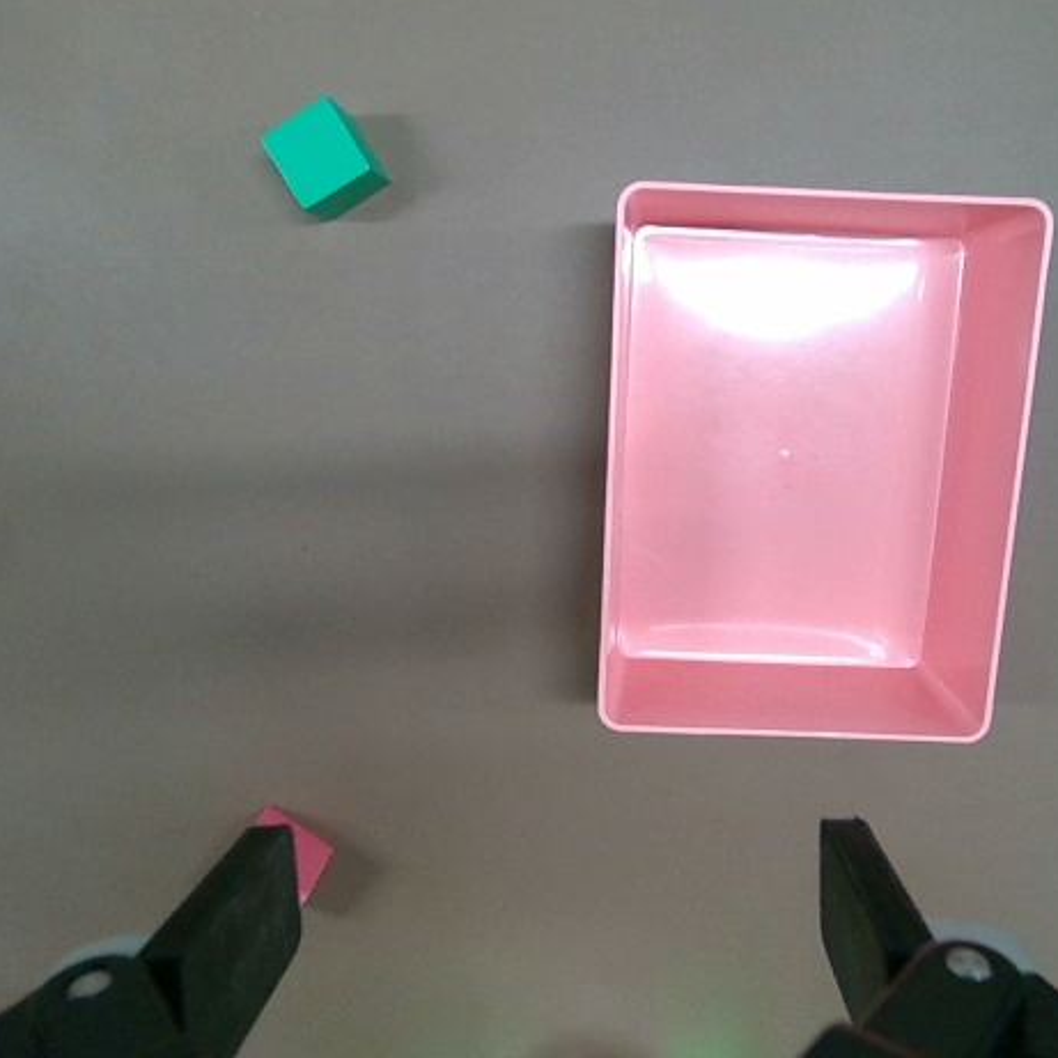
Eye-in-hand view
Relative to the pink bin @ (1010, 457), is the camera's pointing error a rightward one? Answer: no
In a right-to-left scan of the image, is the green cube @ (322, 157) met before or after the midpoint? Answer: after
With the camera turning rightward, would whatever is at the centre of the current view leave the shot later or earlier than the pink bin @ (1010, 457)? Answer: earlier
